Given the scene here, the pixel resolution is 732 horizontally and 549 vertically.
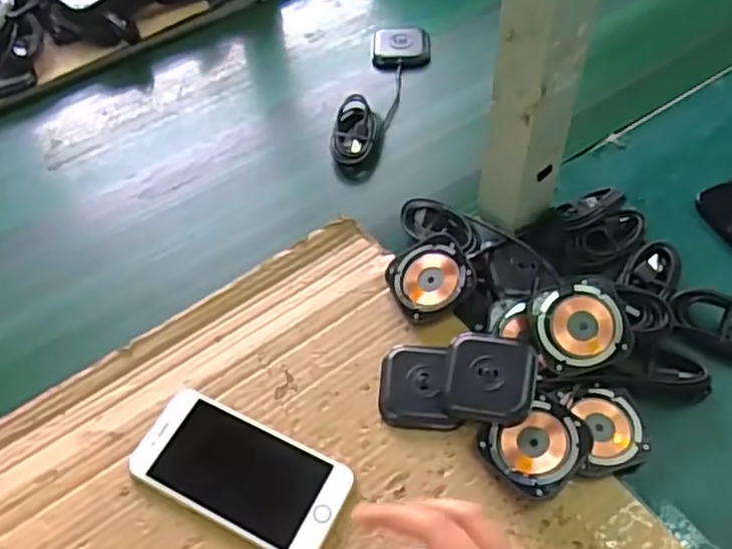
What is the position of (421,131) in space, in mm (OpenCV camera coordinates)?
(52, -134, 643)

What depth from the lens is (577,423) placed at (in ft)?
1.393

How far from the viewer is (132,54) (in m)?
0.733

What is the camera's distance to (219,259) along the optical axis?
1.908ft

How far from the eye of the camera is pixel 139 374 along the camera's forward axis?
49.2 centimetres

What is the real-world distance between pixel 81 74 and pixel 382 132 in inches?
12.94

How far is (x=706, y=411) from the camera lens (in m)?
0.448

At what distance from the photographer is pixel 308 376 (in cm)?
47.8

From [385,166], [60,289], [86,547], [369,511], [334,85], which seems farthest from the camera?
[334,85]

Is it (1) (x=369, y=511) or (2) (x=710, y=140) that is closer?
(1) (x=369, y=511)

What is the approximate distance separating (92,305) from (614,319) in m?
0.403

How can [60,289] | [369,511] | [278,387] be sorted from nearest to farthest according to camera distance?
[369,511], [278,387], [60,289]

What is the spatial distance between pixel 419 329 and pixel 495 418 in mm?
89

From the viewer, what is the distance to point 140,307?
1.834 ft

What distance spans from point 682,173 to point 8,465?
559 mm

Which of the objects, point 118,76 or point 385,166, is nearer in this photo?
point 385,166

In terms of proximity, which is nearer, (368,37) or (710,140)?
(710,140)

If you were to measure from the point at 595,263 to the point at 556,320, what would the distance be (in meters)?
0.079

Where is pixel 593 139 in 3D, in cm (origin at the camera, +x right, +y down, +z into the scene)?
(20.5, -12.2, 61.7)

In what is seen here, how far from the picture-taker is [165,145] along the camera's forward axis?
649mm

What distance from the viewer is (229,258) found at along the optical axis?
0.582m

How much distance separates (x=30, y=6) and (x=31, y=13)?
13 millimetres

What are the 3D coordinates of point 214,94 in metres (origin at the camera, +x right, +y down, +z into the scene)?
(-0.152, -0.181, 0.686)
